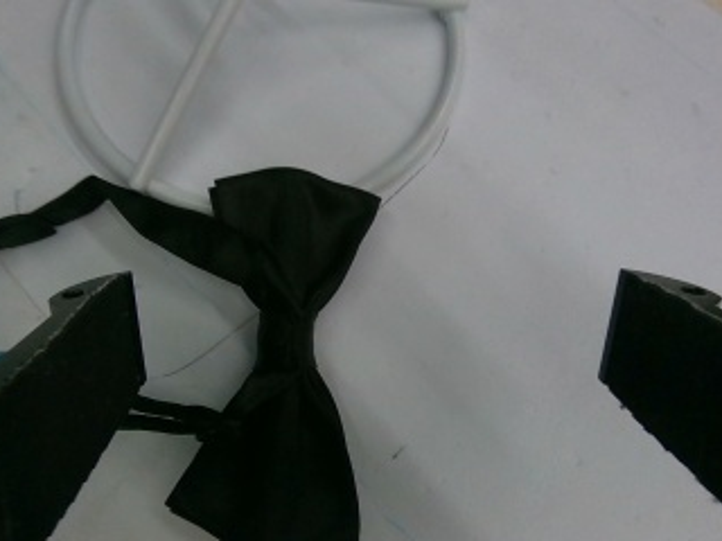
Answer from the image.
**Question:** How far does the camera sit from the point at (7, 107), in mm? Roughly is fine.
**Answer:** ~151 mm.

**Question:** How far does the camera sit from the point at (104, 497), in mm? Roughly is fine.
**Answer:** ~124 mm.

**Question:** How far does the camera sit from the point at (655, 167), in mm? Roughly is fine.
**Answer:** ~168 mm.

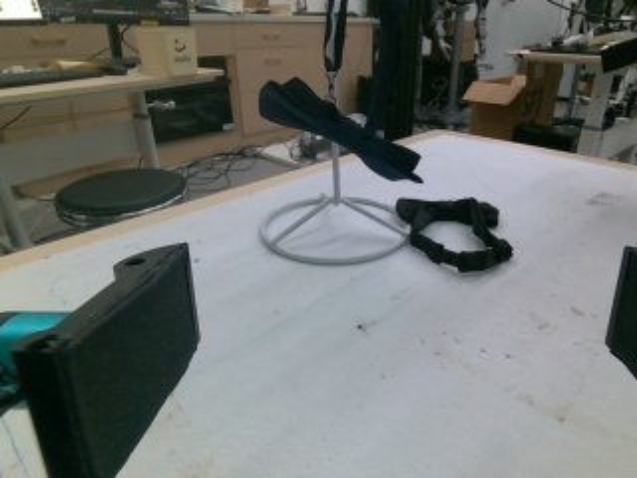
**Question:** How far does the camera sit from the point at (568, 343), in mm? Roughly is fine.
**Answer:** ~248 mm.

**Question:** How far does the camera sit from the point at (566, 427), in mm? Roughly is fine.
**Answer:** ~197 mm.

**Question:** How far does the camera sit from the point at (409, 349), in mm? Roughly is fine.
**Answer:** ~252 mm.

